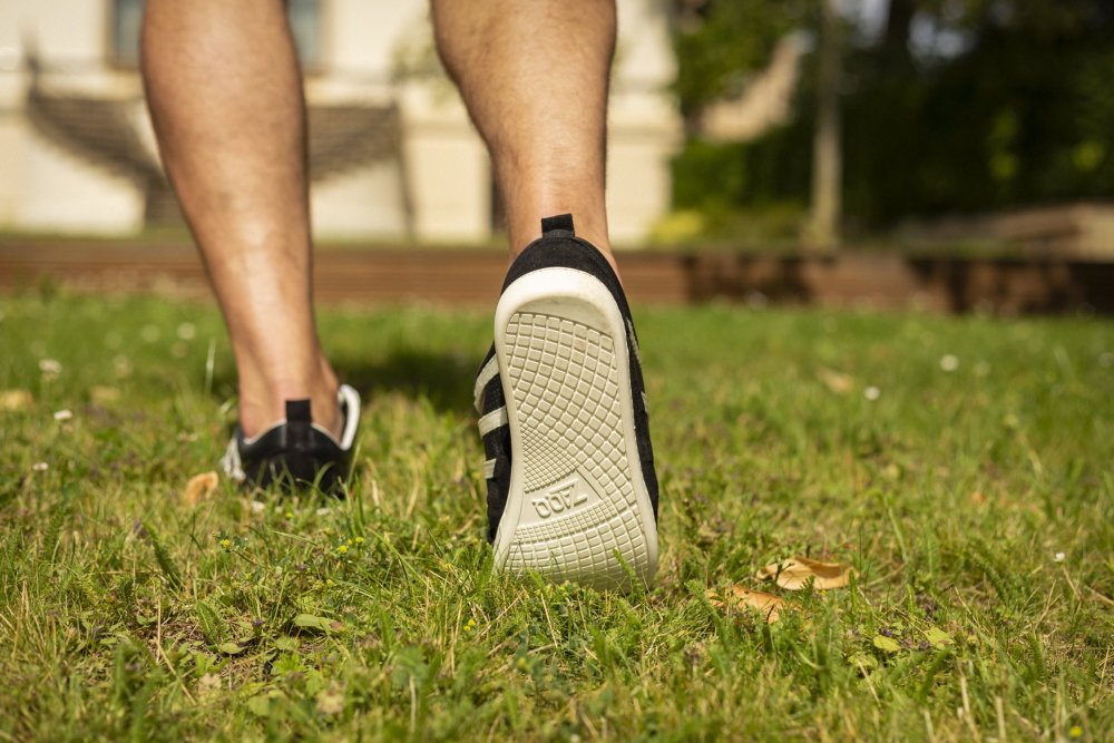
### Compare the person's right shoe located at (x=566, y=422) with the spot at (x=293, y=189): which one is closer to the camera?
the person's right shoe located at (x=566, y=422)

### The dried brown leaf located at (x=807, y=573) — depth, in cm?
88 cm

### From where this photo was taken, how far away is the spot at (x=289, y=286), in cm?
102 cm

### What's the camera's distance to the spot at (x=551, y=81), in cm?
90 cm

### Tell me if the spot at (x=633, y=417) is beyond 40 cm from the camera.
yes

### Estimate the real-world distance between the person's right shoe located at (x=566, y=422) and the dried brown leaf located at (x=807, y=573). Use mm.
212 mm

